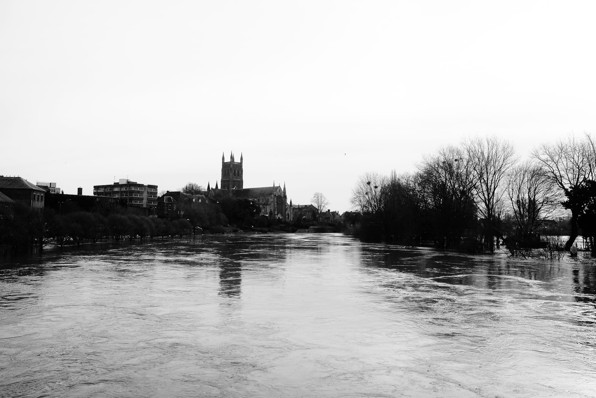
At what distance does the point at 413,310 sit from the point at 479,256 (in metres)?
26.0

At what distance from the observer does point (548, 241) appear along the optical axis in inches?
1430

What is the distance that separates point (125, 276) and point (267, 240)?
156ft

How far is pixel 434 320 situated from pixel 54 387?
343 inches

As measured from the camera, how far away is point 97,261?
28359 mm

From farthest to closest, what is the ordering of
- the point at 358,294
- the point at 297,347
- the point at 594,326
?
1. the point at 358,294
2. the point at 594,326
3. the point at 297,347

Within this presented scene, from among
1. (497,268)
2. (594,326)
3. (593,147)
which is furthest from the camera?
(593,147)

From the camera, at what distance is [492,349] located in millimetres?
9117

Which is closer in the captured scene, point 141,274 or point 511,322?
point 511,322

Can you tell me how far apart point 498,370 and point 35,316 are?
1092 cm

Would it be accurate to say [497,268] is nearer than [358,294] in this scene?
No

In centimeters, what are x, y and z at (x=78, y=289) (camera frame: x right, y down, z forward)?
(-788, 324, 1639)

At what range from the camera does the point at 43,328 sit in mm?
10492

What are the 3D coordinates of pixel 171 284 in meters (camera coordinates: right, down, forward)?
(-4.95, 3.34, 17.94)

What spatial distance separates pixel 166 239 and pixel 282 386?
58.6m

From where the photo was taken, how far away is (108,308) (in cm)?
1297

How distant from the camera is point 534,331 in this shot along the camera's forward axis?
34.7ft

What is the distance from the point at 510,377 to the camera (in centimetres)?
747

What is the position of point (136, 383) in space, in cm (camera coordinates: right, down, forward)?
(-249, 284, 704)

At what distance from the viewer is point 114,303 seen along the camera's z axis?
13.7m

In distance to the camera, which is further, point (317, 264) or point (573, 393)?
point (317, 264)

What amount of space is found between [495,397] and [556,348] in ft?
11.5

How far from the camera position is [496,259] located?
33156 millimetres
